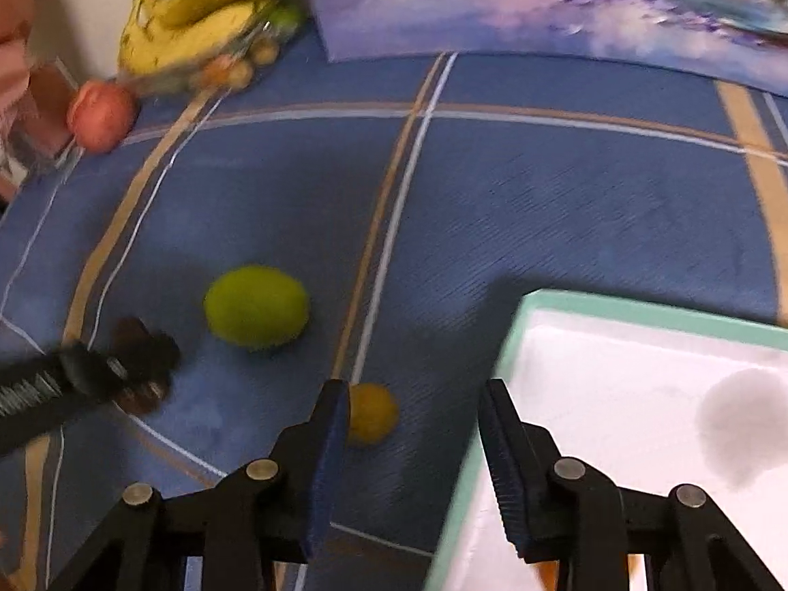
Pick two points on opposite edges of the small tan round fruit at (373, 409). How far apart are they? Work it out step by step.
Physical size ≈ 2.4 cm
Endpoints: (372, 444), (375, 383)
Size in pixels = √((375 − 372)² + (444 − 383)²) = 61 px
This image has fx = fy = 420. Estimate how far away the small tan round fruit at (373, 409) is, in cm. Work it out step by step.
Distance = focal length × physical size ÷ size in pixels = 420 × 2.4 ÷ 61 = 16.5 cm
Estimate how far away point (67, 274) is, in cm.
26.7
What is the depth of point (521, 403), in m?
0.154
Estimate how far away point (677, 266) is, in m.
0.157
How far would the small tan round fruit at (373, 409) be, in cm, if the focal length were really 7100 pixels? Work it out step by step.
Distance = focal length × physical size ÷ size in pixels = 7100 × 2.4 ÷ 61 = 279.3 cm
